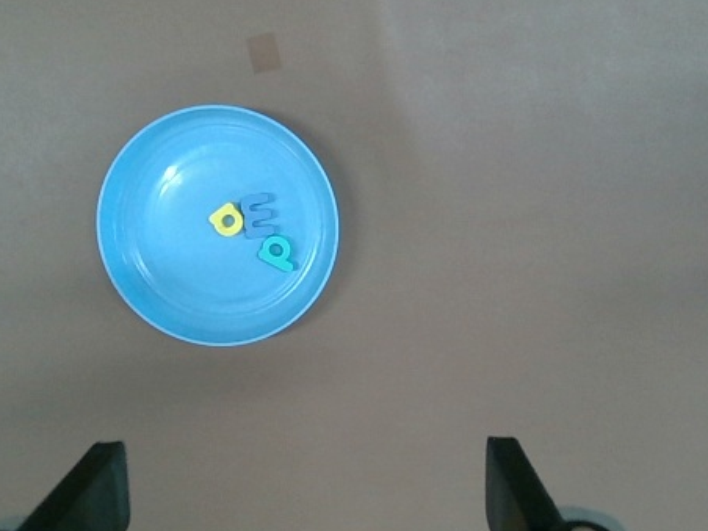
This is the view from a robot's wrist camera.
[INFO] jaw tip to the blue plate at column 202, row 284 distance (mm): 374
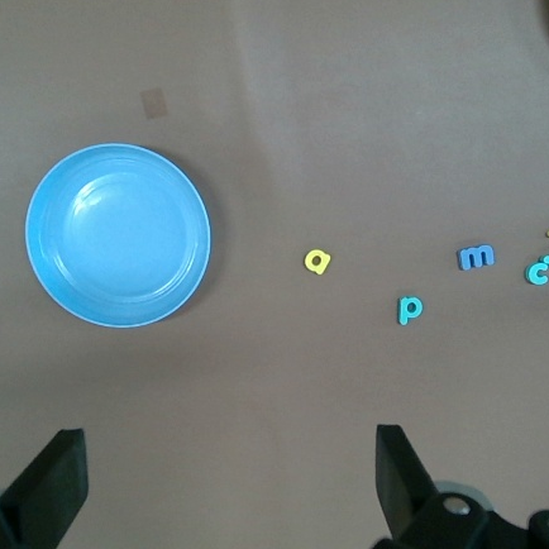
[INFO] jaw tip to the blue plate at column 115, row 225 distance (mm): 415
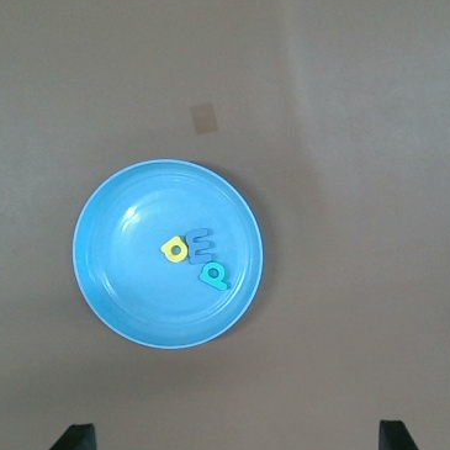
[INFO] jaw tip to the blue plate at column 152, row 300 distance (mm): 376
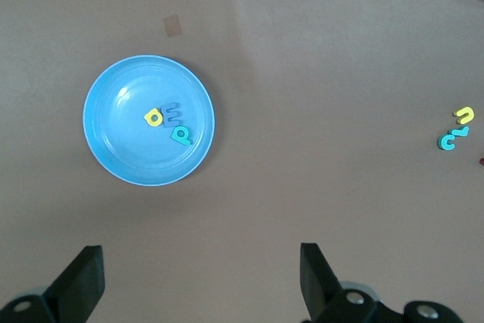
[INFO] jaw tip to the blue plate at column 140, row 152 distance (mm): 382
